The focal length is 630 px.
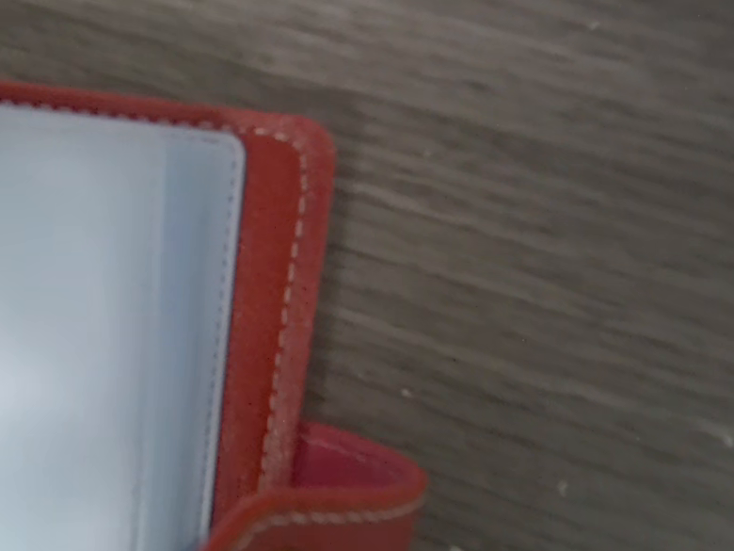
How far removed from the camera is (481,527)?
10.0 cm

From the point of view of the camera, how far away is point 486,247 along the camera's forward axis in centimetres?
9.3

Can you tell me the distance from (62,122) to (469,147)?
0.054 meters

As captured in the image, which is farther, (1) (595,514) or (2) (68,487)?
(1) (595,514)

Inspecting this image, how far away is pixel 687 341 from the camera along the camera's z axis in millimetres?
96

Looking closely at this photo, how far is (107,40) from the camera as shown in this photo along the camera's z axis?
85mm

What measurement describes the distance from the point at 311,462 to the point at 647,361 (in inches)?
1.85

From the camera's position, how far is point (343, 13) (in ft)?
0.284

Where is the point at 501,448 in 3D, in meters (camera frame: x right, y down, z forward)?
(0.017, 0.023, 0.098)

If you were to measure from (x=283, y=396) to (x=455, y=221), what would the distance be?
0.033 meters

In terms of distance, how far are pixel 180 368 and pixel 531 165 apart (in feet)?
0.173

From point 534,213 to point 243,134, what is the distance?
0.040 meters

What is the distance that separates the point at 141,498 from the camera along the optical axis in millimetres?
80

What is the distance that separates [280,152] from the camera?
8.5 cm

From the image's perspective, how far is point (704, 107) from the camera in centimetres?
9.1

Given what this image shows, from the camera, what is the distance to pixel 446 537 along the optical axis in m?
0.100

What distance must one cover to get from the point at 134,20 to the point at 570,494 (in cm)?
8.8

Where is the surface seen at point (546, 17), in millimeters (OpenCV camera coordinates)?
(22, -31, 88)

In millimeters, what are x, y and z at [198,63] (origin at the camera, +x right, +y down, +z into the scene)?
(-24, -28, 87)

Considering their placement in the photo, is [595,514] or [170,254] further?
[595,514]
